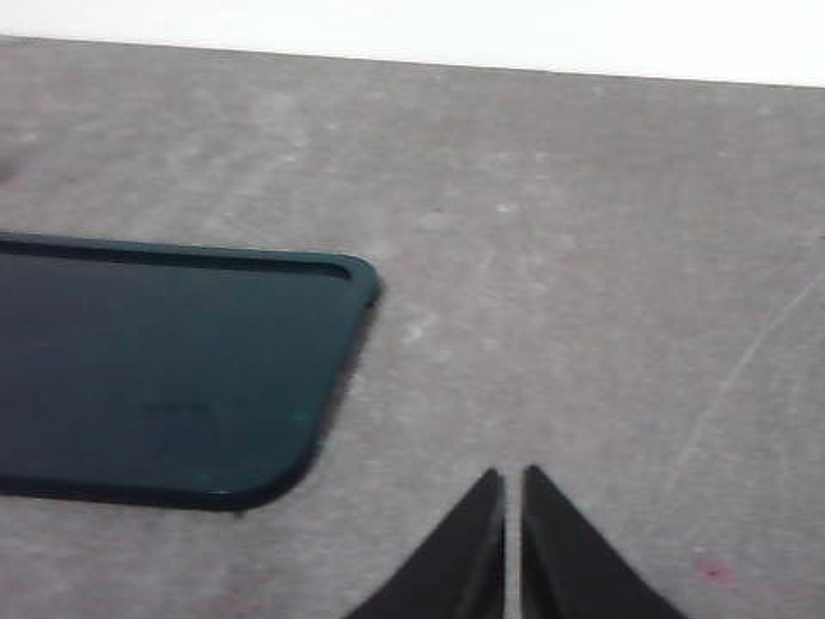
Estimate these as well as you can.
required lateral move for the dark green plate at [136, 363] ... Left.
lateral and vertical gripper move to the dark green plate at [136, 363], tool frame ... Left 15.4 centimeters and down 6.6 centimeters.
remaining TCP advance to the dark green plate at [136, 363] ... 18.8 centimeters.
